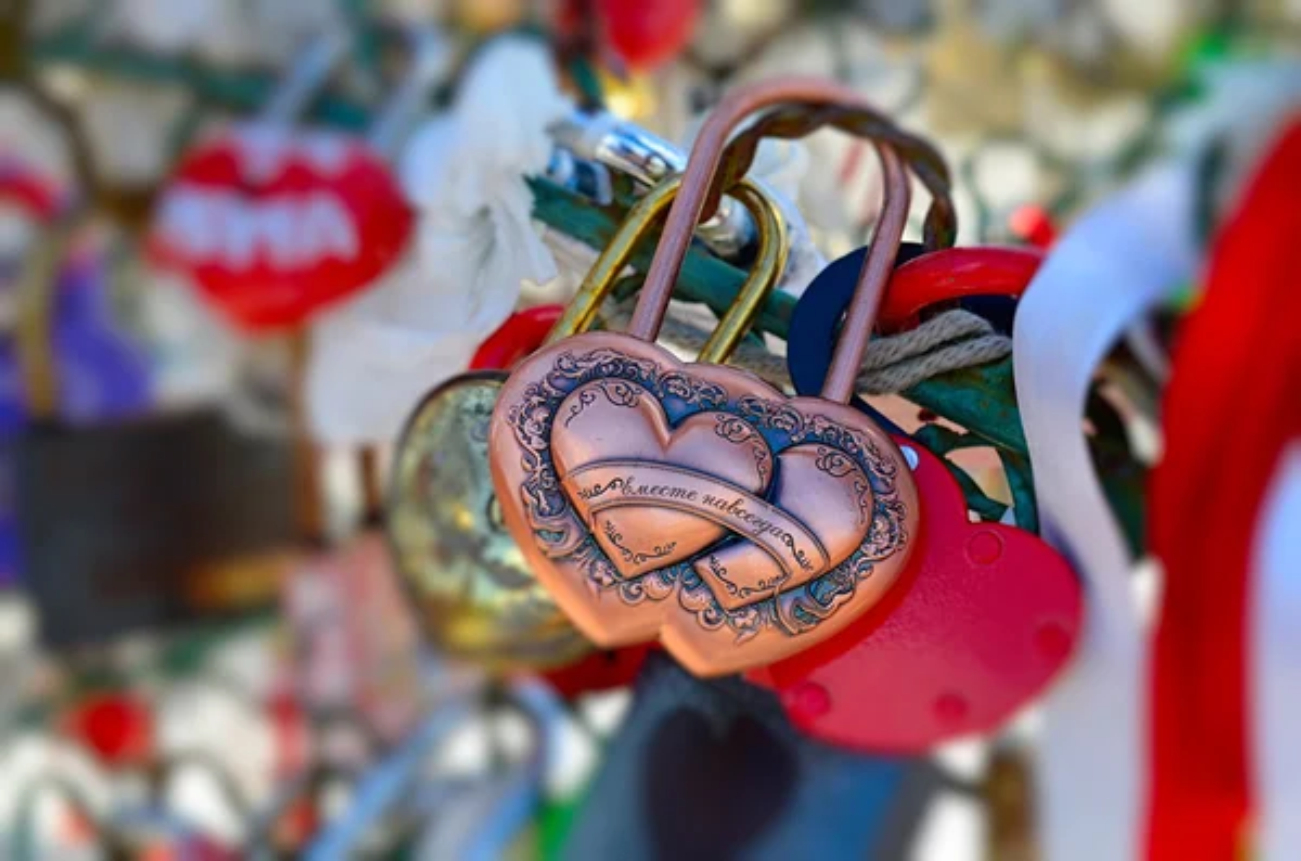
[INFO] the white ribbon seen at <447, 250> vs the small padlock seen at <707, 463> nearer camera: the small padlock
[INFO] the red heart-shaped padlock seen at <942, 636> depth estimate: 11.0in
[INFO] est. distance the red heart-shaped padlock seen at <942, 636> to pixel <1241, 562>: 2.4in
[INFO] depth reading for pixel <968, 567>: 10.5in
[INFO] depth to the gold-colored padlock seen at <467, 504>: 12.4in
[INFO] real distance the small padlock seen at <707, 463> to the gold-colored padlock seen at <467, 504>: 3.2in
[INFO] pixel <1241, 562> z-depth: 12.3in
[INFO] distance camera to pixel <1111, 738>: 13.4in
